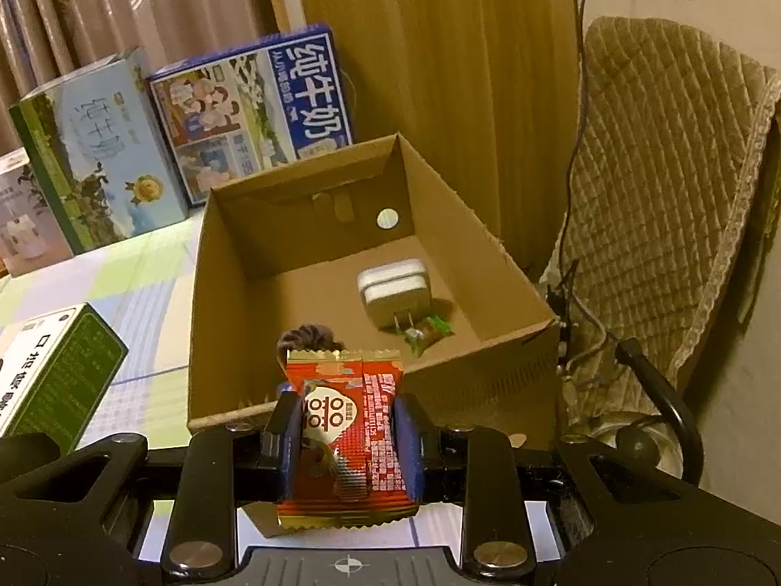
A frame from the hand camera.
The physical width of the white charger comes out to 6.1 centimetres.
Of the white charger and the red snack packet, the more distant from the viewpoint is the white charger.
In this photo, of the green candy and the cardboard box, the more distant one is the green candy.
